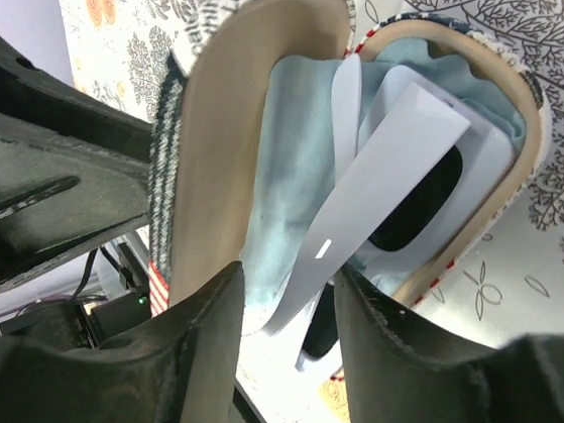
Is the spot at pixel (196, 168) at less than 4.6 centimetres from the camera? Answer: no
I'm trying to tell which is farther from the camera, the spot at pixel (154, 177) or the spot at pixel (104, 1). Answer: the spot at pixel (104, 1)
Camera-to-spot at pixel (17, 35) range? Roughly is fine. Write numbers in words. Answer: fifty centimetres
